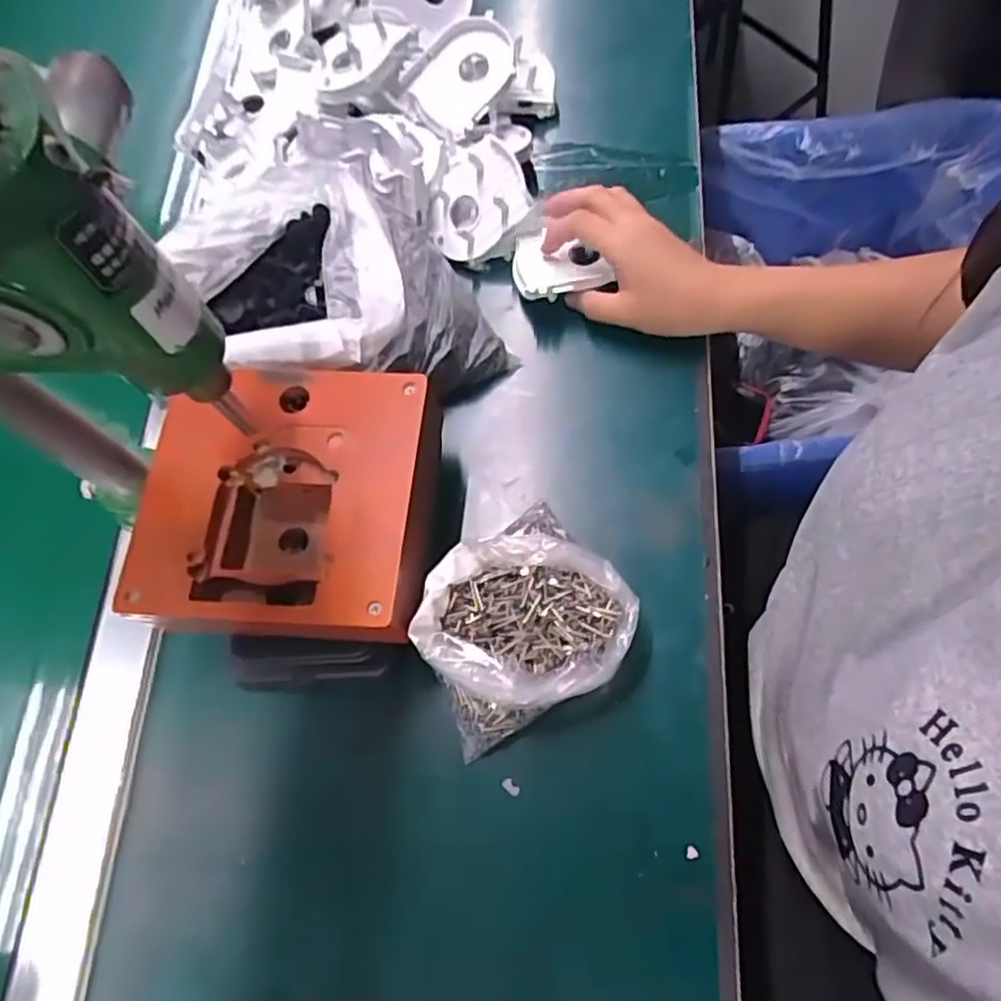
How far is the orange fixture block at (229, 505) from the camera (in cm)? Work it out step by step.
Edges: (138, 505), (434, 505)
Real span ≈ 17.3 cm
Apparent span = 434 - 138 = 296 px
Focal length ≈ 670 px
Depth = focal length × real span / apparent span = 670 × 17.3 / 296 = 39.2 cm
